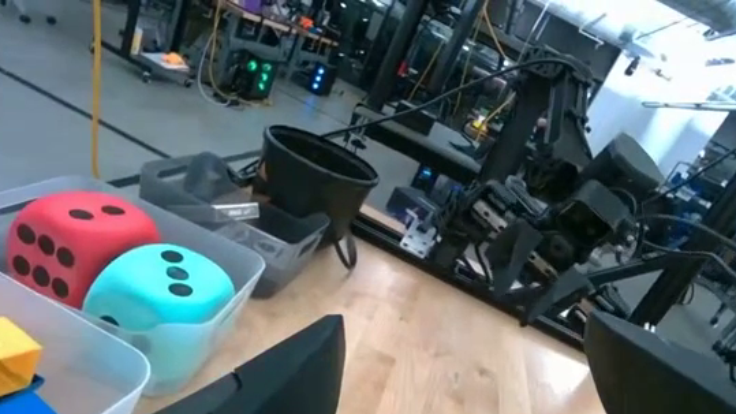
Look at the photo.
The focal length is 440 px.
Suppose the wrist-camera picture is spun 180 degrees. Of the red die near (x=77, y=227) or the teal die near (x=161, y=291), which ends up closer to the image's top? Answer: The teal die.
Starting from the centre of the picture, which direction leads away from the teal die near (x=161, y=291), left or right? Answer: Right.
